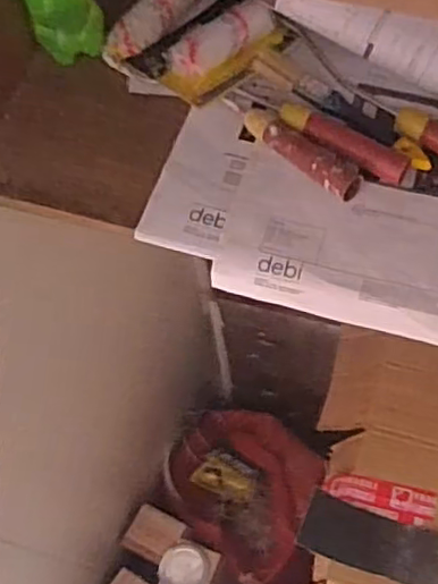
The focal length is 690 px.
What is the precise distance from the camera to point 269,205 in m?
0.599

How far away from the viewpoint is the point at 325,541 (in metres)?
0.985

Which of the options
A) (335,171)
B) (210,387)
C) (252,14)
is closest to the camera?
(335,171)

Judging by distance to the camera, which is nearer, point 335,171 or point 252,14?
point 335,171

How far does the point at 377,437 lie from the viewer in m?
1.133

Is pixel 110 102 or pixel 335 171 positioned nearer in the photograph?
pixel 335 171

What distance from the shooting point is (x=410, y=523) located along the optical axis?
3.364ft

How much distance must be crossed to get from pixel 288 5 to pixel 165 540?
108.9 centimetres

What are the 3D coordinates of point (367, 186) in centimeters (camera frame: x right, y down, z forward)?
(12.7, -8.9, 59.3)

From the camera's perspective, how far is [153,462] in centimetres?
156.0

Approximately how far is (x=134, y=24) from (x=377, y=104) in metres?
0.234

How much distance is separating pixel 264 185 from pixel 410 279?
5.91 inches

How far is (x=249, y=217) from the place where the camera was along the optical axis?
1.960 feet

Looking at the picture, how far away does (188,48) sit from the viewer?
63.1 centimetres

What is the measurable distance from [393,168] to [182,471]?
3.877 feet

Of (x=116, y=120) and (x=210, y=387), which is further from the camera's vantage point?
(x=210, y=387)

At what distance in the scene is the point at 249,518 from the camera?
5.213 feet

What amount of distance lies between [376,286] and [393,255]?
0.029 metres

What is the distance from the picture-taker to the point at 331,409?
4.017 feet

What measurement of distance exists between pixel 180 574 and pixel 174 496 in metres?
0.274

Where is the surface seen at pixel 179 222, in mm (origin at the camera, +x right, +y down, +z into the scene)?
(-32, -57, 606)

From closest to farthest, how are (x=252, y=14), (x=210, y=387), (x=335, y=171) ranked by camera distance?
(x=335, y=171) < (x=252, y=14) < (x=210, y=387)

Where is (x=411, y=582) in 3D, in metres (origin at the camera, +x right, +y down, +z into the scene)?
(0.283, 0.428, 0.963)
